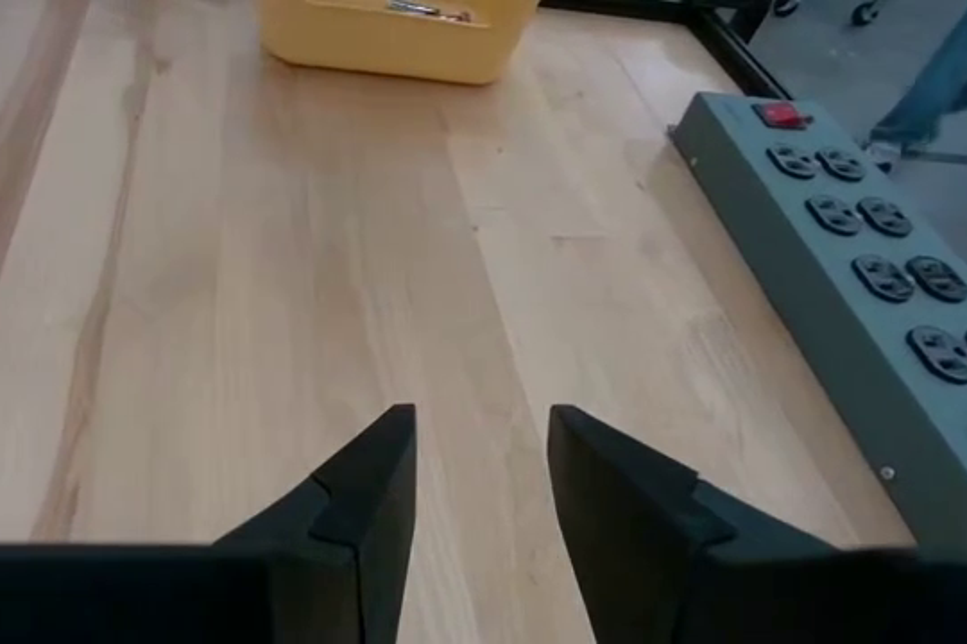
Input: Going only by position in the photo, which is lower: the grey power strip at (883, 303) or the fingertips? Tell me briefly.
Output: In the photo, the fingertips appear lower than the grey power strip at (883, 303).
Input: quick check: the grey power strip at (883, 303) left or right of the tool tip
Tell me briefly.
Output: Should be right.
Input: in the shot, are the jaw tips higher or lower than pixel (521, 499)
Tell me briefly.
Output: In the shot, the jaw tips appear higher than pixel (521, 499).
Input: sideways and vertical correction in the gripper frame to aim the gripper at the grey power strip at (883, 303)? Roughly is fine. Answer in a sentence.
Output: Go 229 millimetres to the right and 40 millimetres down.
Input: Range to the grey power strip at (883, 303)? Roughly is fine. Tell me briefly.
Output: Around 305 millimetres.
